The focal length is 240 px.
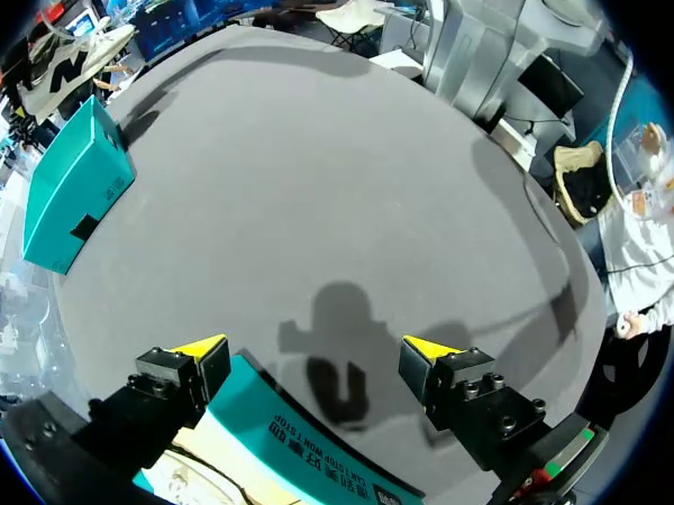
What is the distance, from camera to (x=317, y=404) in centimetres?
24.7

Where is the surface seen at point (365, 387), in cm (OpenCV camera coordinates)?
(3.7, 16.5, 25.6)

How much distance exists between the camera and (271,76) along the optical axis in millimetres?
423

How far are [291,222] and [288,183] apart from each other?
6.5cm

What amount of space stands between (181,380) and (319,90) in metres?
0.514

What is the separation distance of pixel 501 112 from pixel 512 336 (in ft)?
3.011

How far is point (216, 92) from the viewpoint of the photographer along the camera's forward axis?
1.335 ft

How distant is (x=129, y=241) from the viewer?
29.4 centimetres

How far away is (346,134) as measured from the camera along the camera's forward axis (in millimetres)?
368

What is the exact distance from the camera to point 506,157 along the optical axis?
384 millimetres

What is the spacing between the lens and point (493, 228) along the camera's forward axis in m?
0.330

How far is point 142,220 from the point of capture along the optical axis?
306 mm

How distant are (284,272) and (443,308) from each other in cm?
21.4

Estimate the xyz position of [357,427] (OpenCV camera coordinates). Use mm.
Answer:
(29, 219, 239)

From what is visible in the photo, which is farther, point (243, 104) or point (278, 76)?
point (278, 76)

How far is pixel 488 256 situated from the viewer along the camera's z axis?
31.5 centimetres

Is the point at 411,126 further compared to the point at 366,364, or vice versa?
the point at 411,126

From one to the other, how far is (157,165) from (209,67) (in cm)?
37.9

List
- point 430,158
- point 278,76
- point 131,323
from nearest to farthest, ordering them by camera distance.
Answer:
point 131,323, point 430,158, point 278,76

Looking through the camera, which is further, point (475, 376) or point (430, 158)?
point (430, 158)

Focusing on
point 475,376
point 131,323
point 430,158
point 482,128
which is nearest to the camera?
point 475,376

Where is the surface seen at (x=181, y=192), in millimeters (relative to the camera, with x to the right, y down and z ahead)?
(-256, -101, 324)

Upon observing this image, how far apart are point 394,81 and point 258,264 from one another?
491mm
